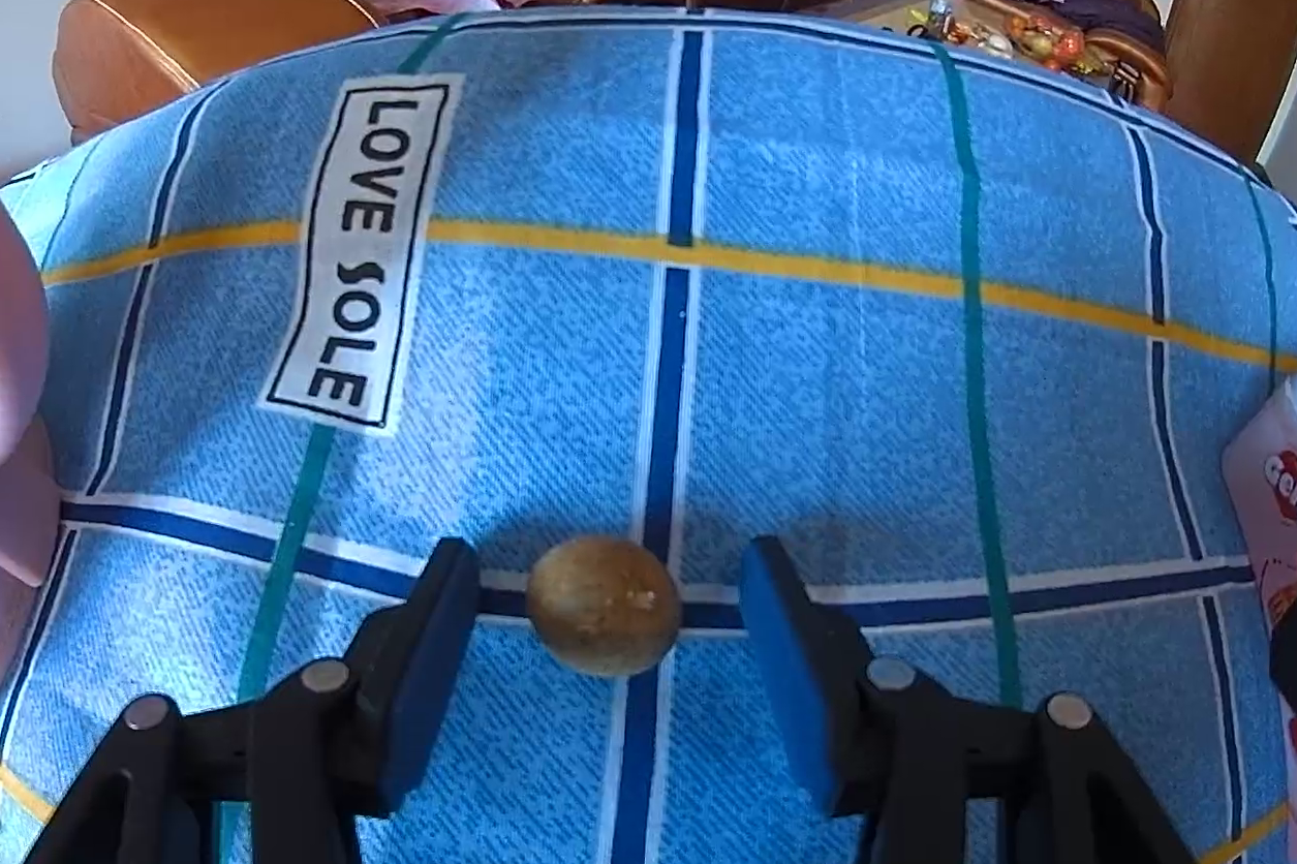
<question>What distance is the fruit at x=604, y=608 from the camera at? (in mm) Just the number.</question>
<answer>100</answer>
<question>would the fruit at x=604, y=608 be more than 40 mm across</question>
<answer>No.</answer>
